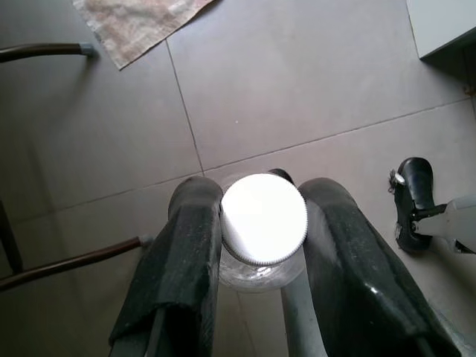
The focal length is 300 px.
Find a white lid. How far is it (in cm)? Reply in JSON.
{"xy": [265, 212], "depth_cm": 8.7}
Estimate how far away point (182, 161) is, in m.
0.656
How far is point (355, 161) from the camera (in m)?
0.635
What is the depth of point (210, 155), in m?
0.651
